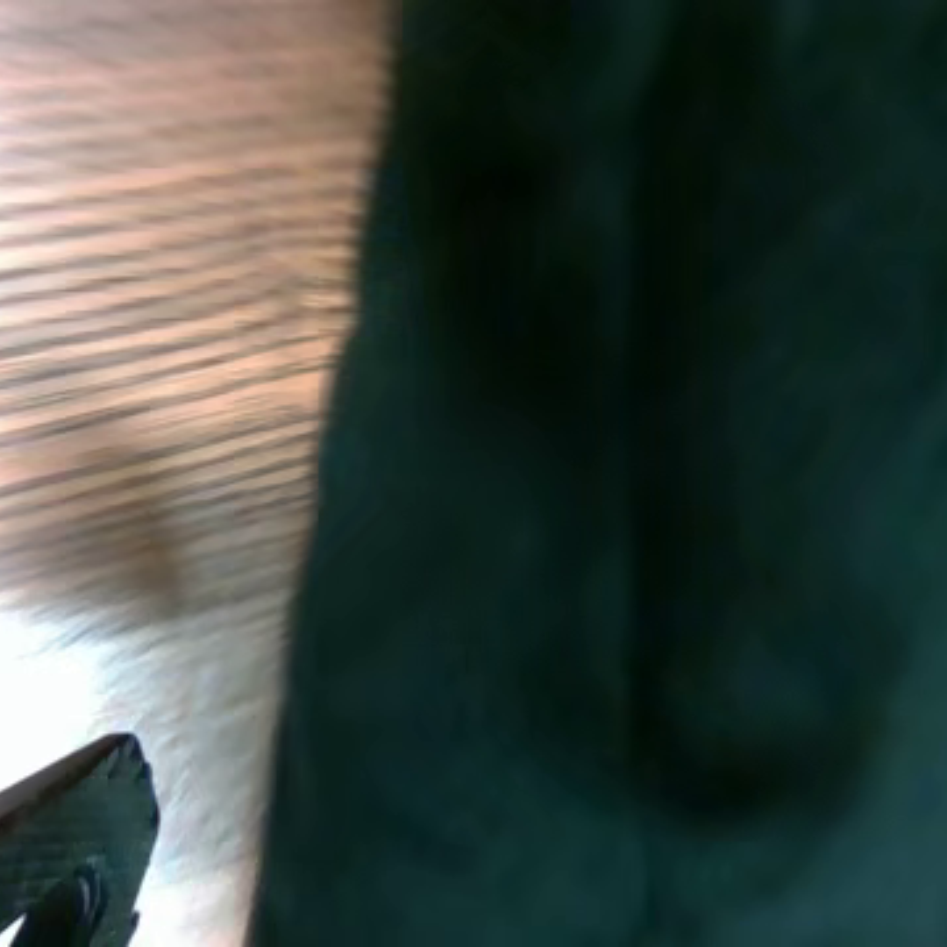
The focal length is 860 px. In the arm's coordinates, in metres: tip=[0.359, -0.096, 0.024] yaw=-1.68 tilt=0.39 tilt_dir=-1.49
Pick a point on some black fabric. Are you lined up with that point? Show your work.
Black fabric: pixel (866, 459)
Where the gripper would land: (468, 607)
Offset right in the image ~ 0.071 m
Offset up in the image ~ 0.015 m
Image right, in the arm's axes = (cos(yaw), sin(yaw)) = (cos(-1.68), sin(-1.68)) = (-0.109, -0.994)
Image up, in the arm's axes = (-sin(yaw), cos(yaw)) = (0.994, -0.109)
Move = offset right * image right + offset up * image up = 0.071 * (-0.109, -0.994) + 0.015 * (0.994, -0.109) = (0.007, -0.072) m
Target = tip + move = (0.359, -0.096) + (0.007, -0.072) = (0.366, -0.168) m
Length of the move = sqrt(0.007**2 + (-0.072)**2) = 0.072 m
Lined up (within 0.02 m)? 0.072 >= 0.02, so no
